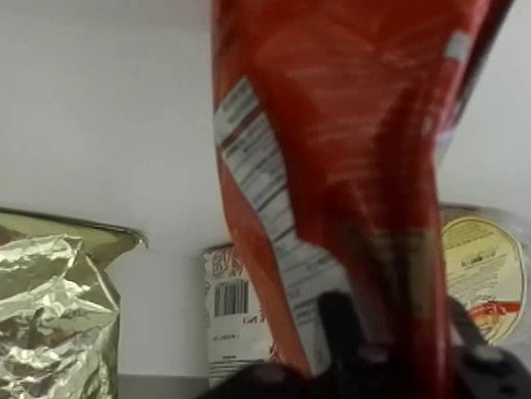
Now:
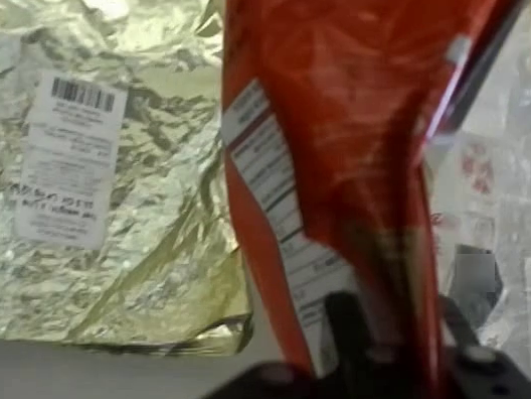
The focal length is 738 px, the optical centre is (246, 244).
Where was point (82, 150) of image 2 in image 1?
out of view
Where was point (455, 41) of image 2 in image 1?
moved
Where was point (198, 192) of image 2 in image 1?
out of view
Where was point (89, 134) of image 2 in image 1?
out of view
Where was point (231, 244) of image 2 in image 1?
out of view
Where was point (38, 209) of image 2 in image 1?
out of view
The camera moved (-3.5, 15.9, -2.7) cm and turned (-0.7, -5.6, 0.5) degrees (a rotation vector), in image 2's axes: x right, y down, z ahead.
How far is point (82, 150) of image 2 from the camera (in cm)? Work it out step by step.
Match in image 1: out of view, so can't triangulate
Estimated depth ~ 47.5 cm
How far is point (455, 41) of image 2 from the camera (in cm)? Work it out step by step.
Match in image 1: it moved, so can't triangulate
Estimated depth ~ 13.1 cm
